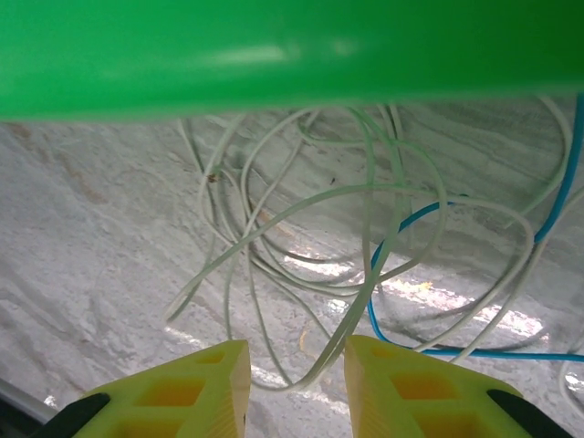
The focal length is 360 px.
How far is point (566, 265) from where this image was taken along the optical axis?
0.339 feet

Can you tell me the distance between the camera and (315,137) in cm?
12.1

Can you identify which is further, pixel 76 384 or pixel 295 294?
pixel 76 384

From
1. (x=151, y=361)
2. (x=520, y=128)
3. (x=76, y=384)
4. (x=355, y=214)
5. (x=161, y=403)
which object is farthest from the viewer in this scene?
(x=76, y=384)

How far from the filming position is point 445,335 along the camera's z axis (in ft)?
0.404

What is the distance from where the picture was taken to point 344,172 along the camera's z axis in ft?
0.396

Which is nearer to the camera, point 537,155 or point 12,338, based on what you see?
point 537,155

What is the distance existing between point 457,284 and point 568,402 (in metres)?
0.051

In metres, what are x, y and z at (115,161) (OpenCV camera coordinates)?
(-0.079, -0.026, 0.158)

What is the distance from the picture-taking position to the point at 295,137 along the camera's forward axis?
0.406 ft

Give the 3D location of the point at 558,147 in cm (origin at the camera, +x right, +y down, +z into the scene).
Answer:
(7.2, -2.0, 9.6)

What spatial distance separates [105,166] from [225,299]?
82mm

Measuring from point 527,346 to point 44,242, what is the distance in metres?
0.229

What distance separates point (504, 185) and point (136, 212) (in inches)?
5.74

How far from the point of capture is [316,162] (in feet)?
0.405

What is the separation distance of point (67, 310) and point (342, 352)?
16.4 centimetres

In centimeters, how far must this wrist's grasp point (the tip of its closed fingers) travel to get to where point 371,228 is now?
5.1

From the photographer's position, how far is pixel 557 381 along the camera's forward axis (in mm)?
113

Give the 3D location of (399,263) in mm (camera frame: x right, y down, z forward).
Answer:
(36, 15, 122)

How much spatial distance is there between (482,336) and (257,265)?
0.084m

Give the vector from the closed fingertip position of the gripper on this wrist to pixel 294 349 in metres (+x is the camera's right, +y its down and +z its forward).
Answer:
(-0.001, 0.020, 0.057)

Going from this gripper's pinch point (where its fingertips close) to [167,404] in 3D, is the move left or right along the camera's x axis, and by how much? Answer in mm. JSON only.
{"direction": "left", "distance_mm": 27}

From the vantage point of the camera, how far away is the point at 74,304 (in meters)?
0.200

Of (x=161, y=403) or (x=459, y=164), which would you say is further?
(x=459, y=164)

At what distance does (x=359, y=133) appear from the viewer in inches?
4.53

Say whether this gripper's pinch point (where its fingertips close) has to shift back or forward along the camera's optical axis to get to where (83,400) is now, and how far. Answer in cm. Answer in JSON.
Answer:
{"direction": "back", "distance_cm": 3.0}

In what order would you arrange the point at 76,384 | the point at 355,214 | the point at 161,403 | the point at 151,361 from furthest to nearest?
the point at 76,384
the point at 151,361
the point at 355,214
the point at 161,403
